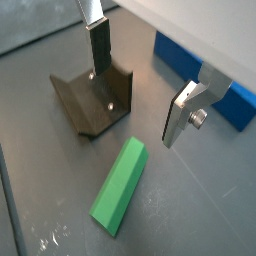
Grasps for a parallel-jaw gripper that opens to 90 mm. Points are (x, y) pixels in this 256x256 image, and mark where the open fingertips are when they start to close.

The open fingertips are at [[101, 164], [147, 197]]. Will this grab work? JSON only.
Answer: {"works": true}

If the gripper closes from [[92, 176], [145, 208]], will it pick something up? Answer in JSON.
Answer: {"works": true}

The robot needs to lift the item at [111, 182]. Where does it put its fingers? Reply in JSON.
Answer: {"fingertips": [[104, 172], [139, 200]]}

